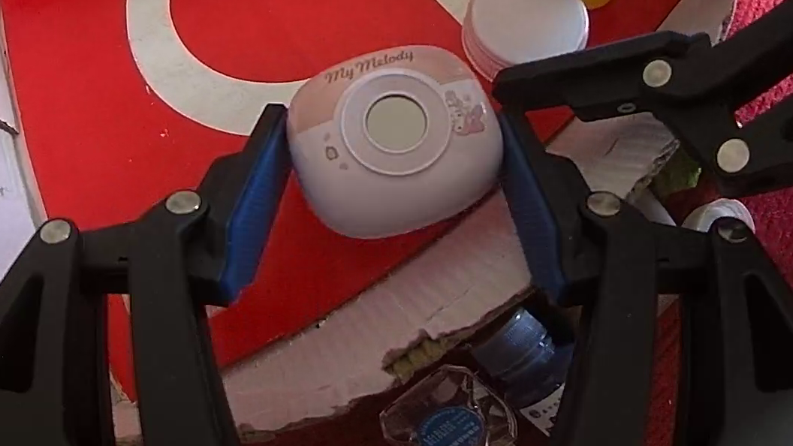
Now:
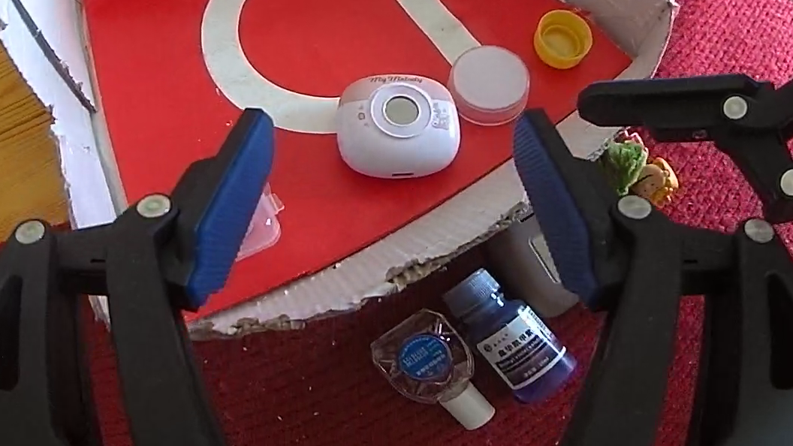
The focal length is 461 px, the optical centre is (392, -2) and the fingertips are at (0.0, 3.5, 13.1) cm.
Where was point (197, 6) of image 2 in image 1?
out of view
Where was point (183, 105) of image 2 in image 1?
[110, 112]
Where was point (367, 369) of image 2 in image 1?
[378, 443]
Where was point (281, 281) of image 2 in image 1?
[251, 347]
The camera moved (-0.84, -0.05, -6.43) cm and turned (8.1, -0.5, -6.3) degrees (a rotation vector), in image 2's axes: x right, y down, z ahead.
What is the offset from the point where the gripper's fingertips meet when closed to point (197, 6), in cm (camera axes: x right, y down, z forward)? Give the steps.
Match in image 1: out of view, so can't triangulate
Depth by eye ≈ 24.6 cm
Right of the camera ≈ -11.1 cm
Down from the camera ≈ 0.5 cm
Offset = (right, down, depth) - fingertips = (-11.1, 0.5, 24.6) - (0.0, 3.5, 13.1) = (-11.1, -3.0, 11.5) cm
If I closed now, would that point be between the fingertips? no
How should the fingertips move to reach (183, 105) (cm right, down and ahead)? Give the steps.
Match in image 1: (110, 112)
Lens distortion: too large to triangulate
Depth by eye ≈ 20.4 cm
Right of the camera ≈ -10.2 cm
Down from the camera ≈ 5.2 cm
Offset = (right, down, depth) - fingertips = (-10.2, 5.2, 20.4) - (0.0, 3.5, 13.1) = (-10.2, 1.7, 7.3) cm
If I closed now, would that point be between the fingertips? no
